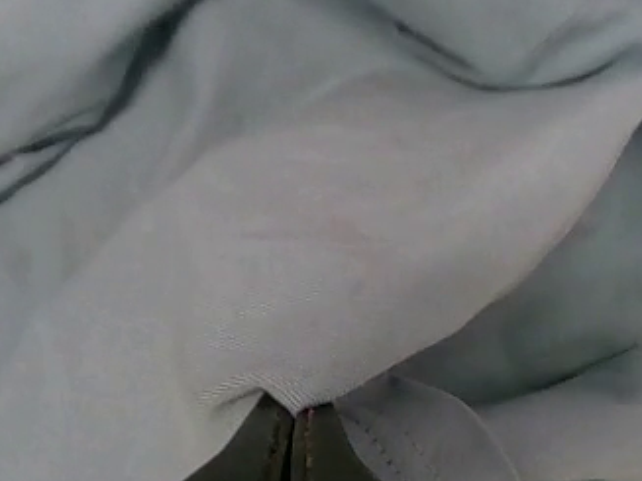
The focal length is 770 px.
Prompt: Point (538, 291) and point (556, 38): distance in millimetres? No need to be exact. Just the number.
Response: 77

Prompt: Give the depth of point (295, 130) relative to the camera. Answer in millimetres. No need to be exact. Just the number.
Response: 246

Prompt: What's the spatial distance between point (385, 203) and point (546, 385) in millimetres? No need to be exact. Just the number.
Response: 91

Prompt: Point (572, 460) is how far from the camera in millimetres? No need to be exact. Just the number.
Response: 226

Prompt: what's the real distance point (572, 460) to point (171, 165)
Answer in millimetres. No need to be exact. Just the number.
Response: 160

